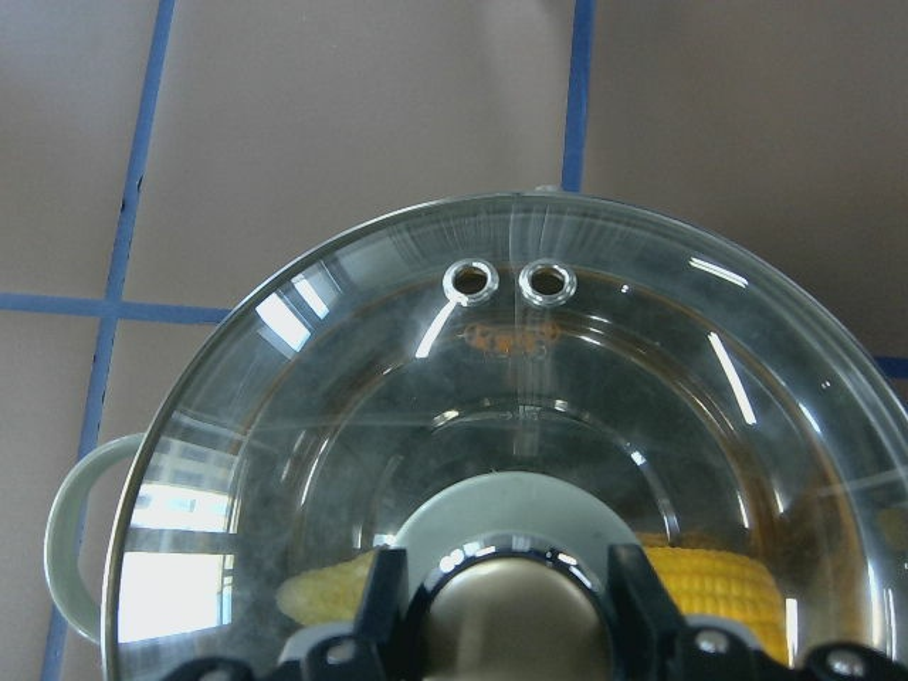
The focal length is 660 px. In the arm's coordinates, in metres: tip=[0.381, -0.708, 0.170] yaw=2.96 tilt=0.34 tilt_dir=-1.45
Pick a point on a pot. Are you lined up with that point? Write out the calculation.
Pot: at (458, 375)
Where the gripper would land: (507, 582)
Error right in the image ≈ -0.016 m
Error up in the image ≈ 0.059 m
Image right, in the arm's axes = (cos(yaw), sin(yaw)) = (cos(2.96), sin(2.96)) = (-0.984, 0.181)
Image up, in the arm's axes = (-sin(yaw), cos(yaw)) = (-0.181, -0.984)
Move = error right × image right + error up × image up = -0.016 × (-0.984, 0.181) + 0.059 × (-0.181, -0.984) = (0.005, -0.061) m
Target = tip + move = (0.381, -0.708) + (0.005, -0.061) = (0.386, -0.769) m
Distance to move = √(0.005² + (-0.061)²) = 0.061 m
Lined up (within 0.02 m)? 0.061 ≥ 0.02, so no
